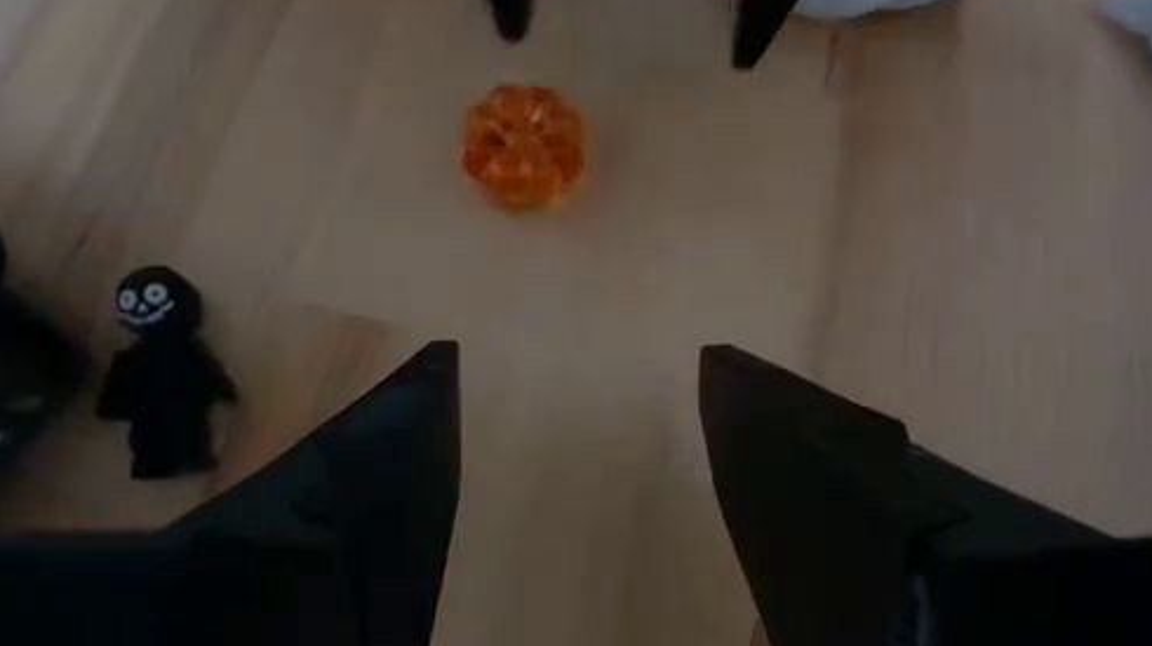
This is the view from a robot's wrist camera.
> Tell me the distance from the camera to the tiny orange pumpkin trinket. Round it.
approximately 0.14 m
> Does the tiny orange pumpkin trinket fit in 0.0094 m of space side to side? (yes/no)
no
